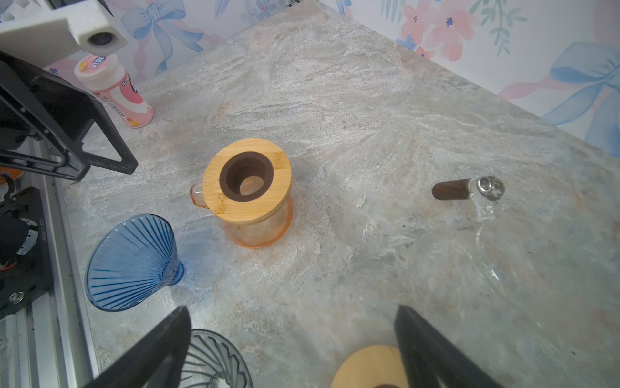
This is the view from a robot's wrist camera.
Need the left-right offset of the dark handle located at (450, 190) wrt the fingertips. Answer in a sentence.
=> For the fingers to line up with the dark handle located at (450, 190), the hand should shift 17.9 cm right.
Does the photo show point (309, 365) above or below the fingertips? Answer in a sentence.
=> Point (309, 365) appears below the fingertips in the photo.
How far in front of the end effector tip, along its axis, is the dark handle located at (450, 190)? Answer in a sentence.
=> The gripper's remaining advance to be level with the dark handle located at (450, 190) is 15.4 cm.
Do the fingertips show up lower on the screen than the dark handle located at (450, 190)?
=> Yes.
